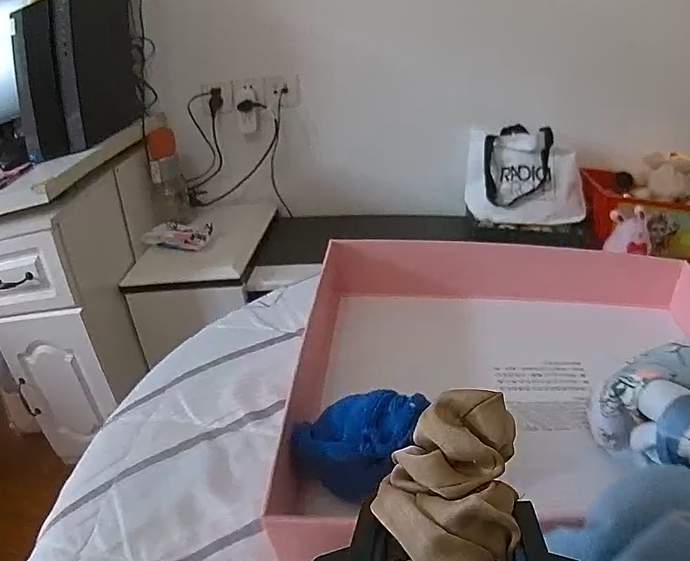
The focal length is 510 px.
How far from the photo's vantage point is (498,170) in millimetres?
1622

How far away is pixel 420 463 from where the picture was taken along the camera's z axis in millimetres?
103

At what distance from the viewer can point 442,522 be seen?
0.092m

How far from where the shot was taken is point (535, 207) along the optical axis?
5.268ft

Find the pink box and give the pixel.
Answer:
(491, 267)

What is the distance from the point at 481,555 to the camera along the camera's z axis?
0.088 meters

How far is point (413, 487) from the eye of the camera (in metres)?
0.101

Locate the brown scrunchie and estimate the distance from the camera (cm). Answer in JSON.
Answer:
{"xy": [452, 508], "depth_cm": 9.3}

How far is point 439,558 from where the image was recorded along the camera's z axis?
87 mm

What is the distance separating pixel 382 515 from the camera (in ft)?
0.325

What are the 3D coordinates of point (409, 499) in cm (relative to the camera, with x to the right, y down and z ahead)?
(1.2, 4.4, 9.9)
